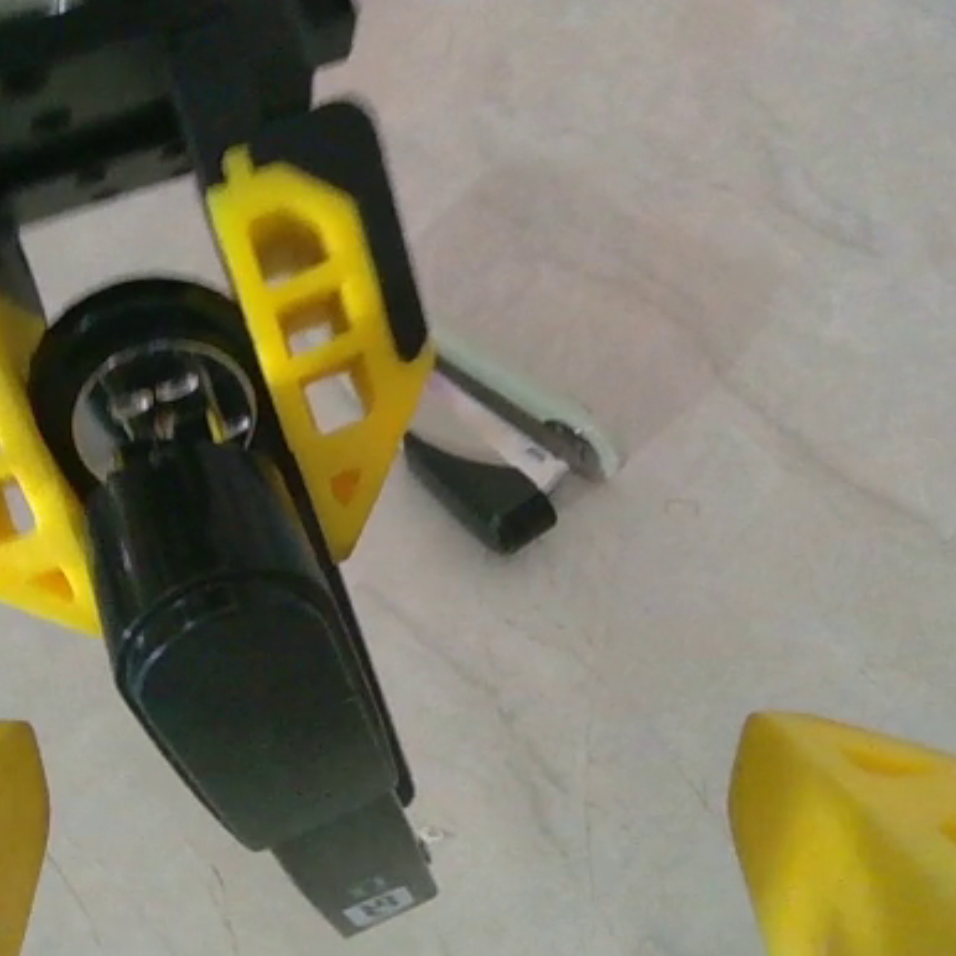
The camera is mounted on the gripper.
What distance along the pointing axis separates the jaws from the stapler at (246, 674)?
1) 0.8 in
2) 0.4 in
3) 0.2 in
1)
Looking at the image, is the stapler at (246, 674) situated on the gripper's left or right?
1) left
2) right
1)
